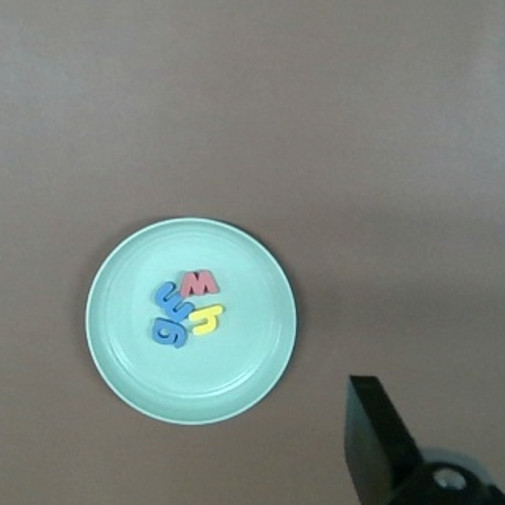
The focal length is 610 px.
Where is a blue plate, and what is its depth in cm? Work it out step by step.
Position in the image: (210, 376)
Endpoints: (87, 321), (294, 321)
Size in the image = 294 - 87 = 207 px
Real size ≈ 19.8 cm
Distance from the camera = focal length · real size / size in the image = 610 · 19.8 / 207 = 58.3 cm
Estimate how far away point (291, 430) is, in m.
0.61
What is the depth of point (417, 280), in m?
0.60
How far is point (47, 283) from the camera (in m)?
0.60
